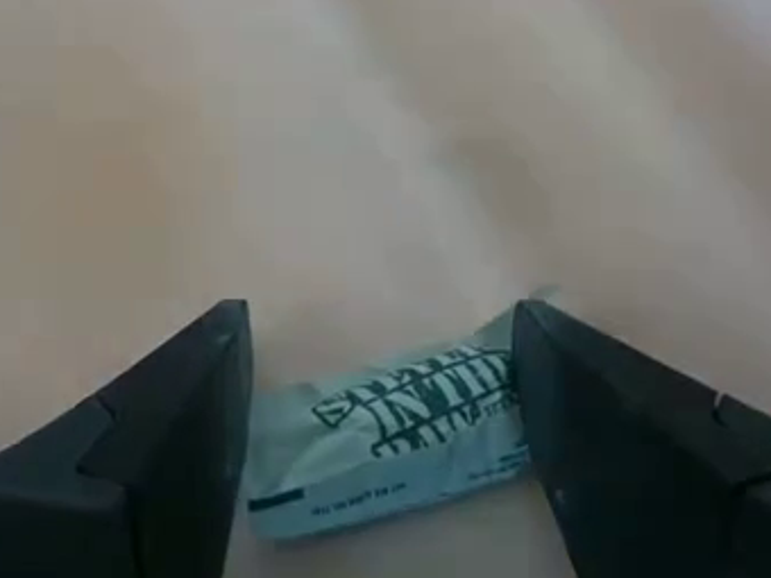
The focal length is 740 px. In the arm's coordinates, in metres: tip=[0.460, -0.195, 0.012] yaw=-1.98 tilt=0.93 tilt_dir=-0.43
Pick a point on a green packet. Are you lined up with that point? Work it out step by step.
Green packet: at (384, 438)
Where the gripper would land, going straight down: (384, 339)
Offset right in the picture ≈ -0.001 m
Offset up in the picture ≈ -0.016 m
Picture right, in the arm's axes = (cos(yaw), sin(yaw)) = (cos(-1.98), sin(-1.98)) = (-0.398, -0.917)
Picture up, in the arm's axes = (-sin(yaw), cos(yaw)) = (0.917, -0.398)
Move = offset right * picture right + offset up * picture up = -0.001 * (-0.398, -0.917) + (-0.016) * (0.917, -0.398) = (-0.014, 0.007) m
New position = tip + move = (0.460, -0.195) + (-0.014, 0.007) = (0.446, -0.188) m
Length of the move = sqrt((-0.014)^2 + 0.007^2) = 0.016 m
Lined up (within 0.02 m)? 0.016 < 0.02, so yes
